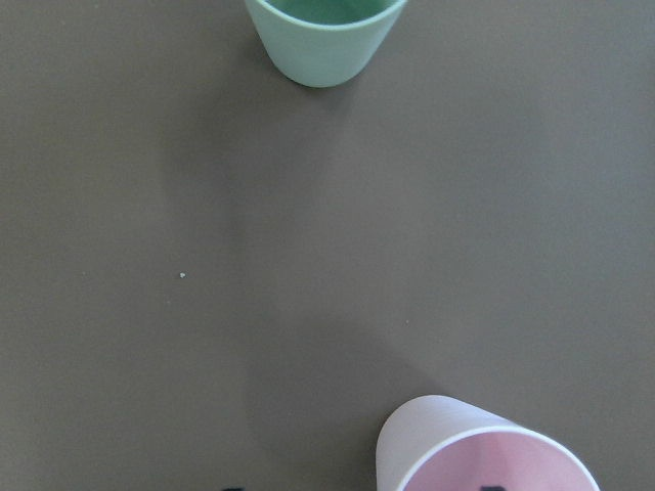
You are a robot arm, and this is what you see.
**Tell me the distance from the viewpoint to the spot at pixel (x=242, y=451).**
about 235 mm

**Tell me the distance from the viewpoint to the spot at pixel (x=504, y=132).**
about 251 mm

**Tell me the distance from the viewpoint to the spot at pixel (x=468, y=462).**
about 234 mm

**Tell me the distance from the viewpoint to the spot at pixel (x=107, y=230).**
about 236 mm

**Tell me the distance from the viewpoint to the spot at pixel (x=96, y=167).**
about 237 mm

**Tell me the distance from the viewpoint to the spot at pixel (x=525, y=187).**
about 251 mm

